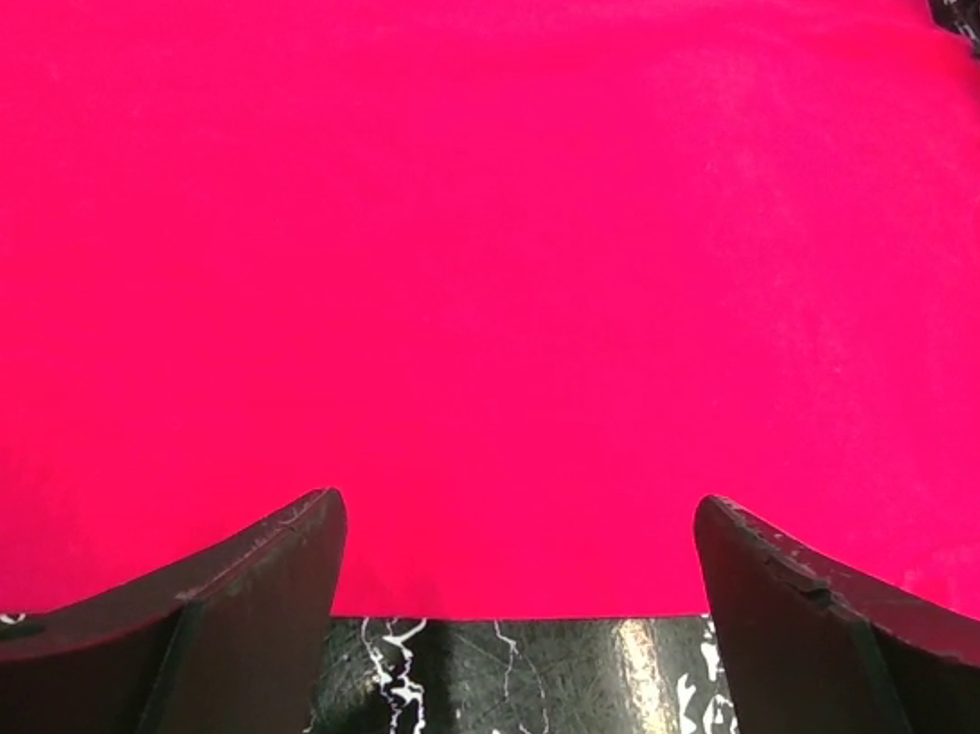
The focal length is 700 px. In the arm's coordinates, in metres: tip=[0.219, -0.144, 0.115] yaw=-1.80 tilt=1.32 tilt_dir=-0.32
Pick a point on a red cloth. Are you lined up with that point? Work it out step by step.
Red cloth: at (533, 272)
Going straight down, the gripper lands at: (409, 606)
Gap right in the picture ≈ 0.041 m
Gap up in the picture ≈ 0.148 m
Picture right, in the arm's axes = (cos(yaw), sin(yaw)) = (cos(-1.80), sin(-1.80)) = (-0.227, -0.974)
Picture up, in the arm's axes = (-sin(yaw), cos(yaw)) = (0.974, -0.227)
Move = gap right · picture right + gap up · picture up = 0.041 · (-0.227, -0.974) + 0.148 · (0.974, -0.227) = (0.135, -0.074) m
Goal = tip + move = (0.219, -0.144) + (0.135, -0.074) = (0.354, -0.218) m
Distance to move = √(0.135² + (-0.074)²) = 0.154 m
Lined up (within 0.02 m)? 0.154 ≥ 0.02, so no
